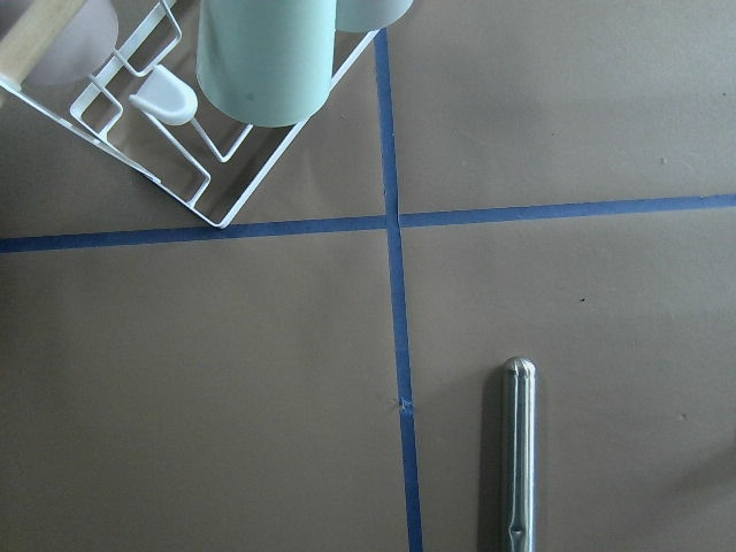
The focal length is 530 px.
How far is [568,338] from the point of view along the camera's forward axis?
1.284 ft

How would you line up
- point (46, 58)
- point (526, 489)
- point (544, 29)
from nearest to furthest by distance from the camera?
point (46, 58) → point (526, 489) → point (544, 29)

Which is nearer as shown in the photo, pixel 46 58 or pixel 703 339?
pixel 46 58

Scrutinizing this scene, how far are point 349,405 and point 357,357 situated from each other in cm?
3.5

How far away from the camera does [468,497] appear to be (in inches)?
15.16

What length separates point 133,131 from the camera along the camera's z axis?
376 millimetres

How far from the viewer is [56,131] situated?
0.375m

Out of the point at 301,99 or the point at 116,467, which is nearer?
the point at 301,99

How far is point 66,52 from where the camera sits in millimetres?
282

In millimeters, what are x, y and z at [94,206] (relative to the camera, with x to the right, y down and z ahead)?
(-192, -51, 375)

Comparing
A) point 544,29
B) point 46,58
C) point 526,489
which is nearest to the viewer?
point 46,58

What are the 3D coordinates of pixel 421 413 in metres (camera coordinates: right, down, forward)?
(0.038, 0.096, 0.385)

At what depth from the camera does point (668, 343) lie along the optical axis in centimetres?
39.5

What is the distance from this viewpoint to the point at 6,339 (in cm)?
37.0

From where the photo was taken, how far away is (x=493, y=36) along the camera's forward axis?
1.288 ft

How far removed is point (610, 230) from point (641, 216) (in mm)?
26

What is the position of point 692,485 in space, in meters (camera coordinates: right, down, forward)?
(0.240, 0.153, 0.394)

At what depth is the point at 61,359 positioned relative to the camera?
0.372 metres

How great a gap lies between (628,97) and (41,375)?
0.467 metres

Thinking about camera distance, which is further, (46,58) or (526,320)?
(526,320)

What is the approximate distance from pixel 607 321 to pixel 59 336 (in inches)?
15.43

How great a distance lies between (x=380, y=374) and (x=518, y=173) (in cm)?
17.8

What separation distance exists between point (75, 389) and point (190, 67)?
0.240 m
